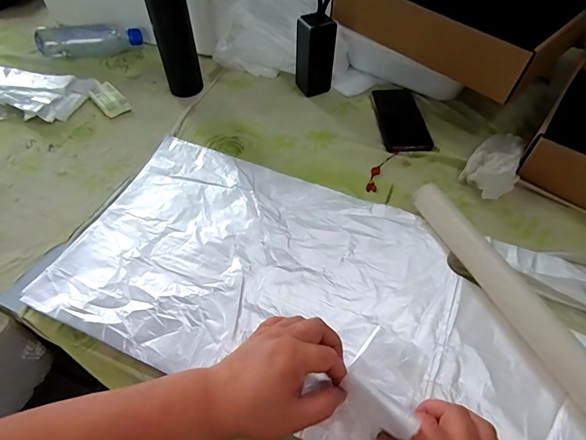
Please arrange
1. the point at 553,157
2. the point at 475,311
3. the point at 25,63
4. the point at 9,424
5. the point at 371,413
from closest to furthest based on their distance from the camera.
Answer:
the point at 9,424 → the point at 371,413 → the point at 475,311 → the point at 553,157 → the point at 25,63

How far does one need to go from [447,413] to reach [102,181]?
545 millimetres

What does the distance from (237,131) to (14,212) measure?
354 mm

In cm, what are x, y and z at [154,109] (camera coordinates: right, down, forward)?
(-25.2, -20.0, 66.1)

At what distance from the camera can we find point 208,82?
2.364 ft

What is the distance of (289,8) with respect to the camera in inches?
31.28

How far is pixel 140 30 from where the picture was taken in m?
0.792

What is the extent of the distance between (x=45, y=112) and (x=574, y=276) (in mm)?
842

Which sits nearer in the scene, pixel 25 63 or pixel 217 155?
pixel 217 155

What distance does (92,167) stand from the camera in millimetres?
584

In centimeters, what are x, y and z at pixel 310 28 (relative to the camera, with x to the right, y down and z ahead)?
(3.0, -31.5, 59.8)

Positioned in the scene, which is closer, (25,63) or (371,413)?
(371,413)

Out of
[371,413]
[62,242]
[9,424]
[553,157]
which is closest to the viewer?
[9,424]

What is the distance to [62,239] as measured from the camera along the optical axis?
1.628 feet

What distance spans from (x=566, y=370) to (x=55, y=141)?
2.572ft

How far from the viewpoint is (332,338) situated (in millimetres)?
364

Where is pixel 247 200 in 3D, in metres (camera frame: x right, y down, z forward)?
(-0.063, -0.028, 0.510)

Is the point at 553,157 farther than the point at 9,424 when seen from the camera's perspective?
Yes

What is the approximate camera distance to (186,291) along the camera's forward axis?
43.0cm

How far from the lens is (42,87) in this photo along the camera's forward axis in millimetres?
662

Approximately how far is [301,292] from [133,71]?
24.77 inches

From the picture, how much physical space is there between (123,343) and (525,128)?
70.3 cm

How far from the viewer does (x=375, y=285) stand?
435mm
